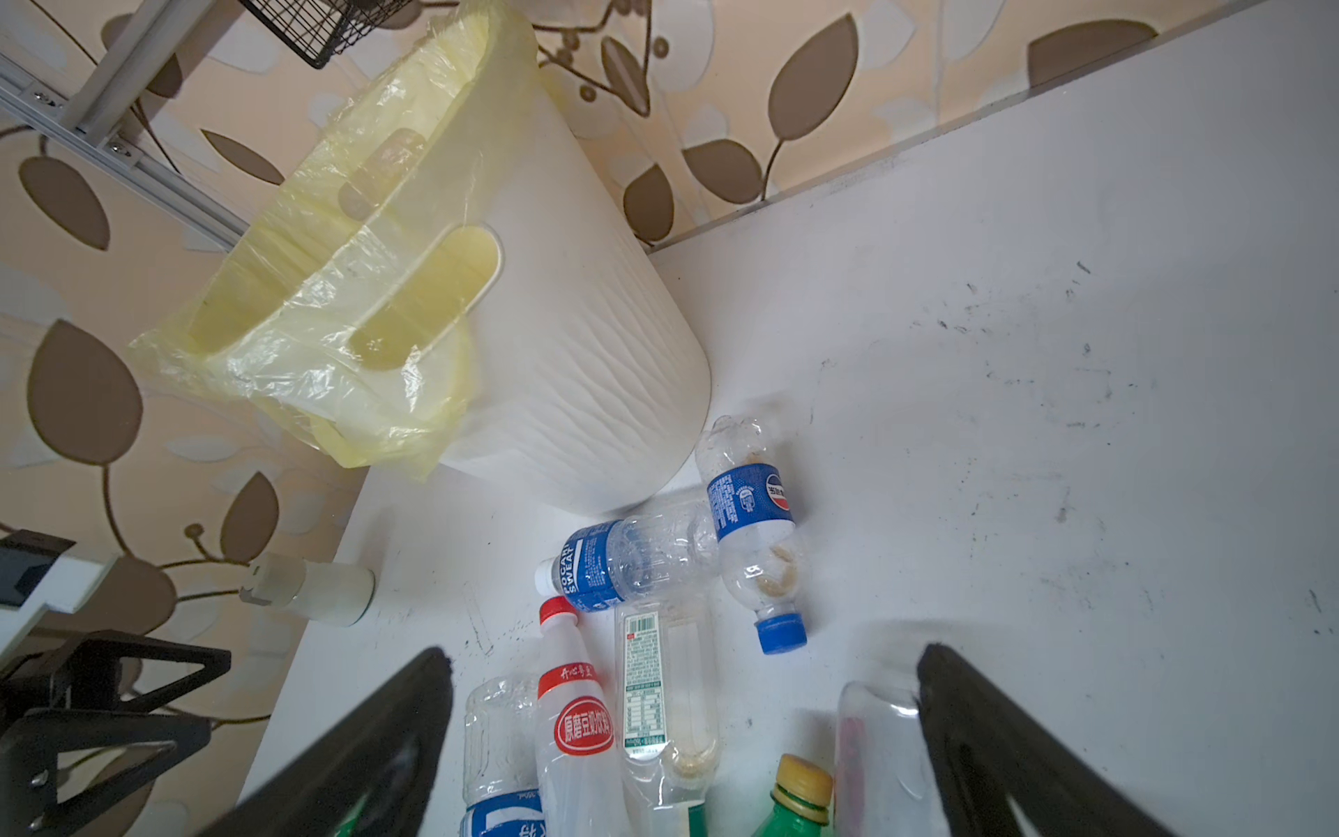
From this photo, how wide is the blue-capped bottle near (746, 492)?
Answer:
Roughly 53 millimetres.
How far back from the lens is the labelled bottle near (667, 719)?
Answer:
Roughly 288 millimetres.
